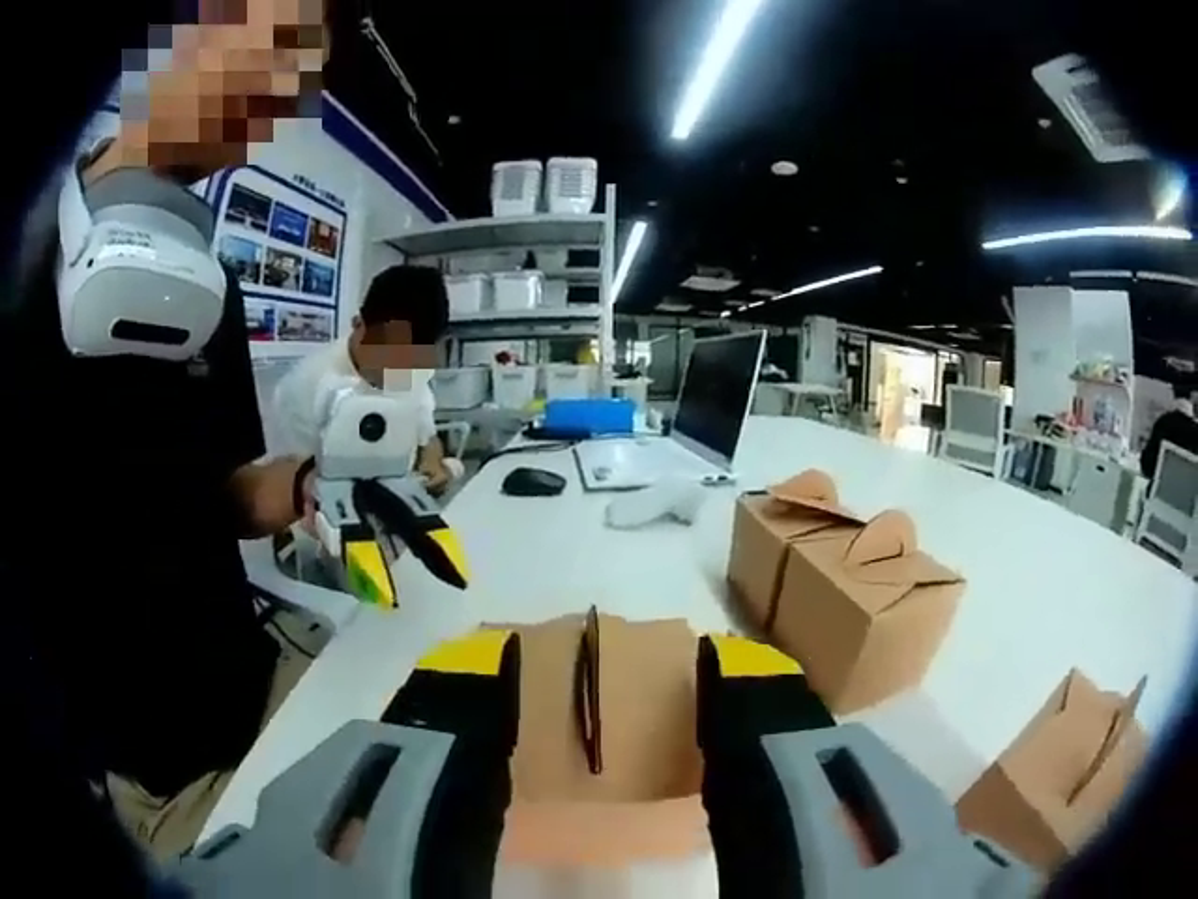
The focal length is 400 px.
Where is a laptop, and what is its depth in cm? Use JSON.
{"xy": [697, 450], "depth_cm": 78.8}
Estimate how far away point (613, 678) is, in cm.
11.5
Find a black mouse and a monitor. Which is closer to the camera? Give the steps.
Black mouse: at (526, 482), depth ≈ 60.2 cm
Monitor: at (725, 364), depth ≈ 72.5 cm
Depths: 60.2 < 72.5
Answer: black mouse
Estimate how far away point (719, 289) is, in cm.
517.9
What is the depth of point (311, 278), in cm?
146.1
